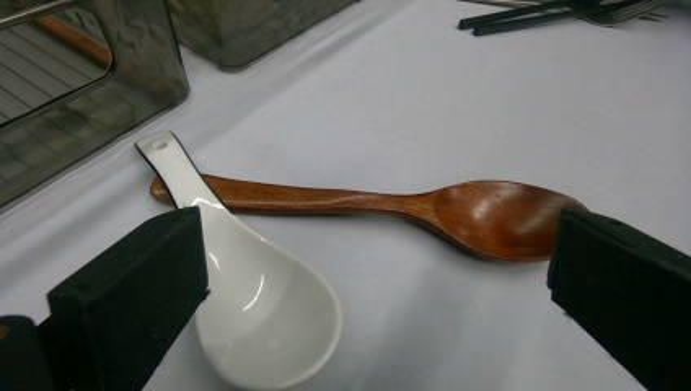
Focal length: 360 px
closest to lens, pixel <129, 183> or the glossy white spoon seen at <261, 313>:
the glossy white spoon seen at <261, 313>
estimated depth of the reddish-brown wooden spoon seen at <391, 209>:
0.150 meters
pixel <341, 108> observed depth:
0.202 meters
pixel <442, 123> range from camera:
0.205 meters
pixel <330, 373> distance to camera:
0.119 meters
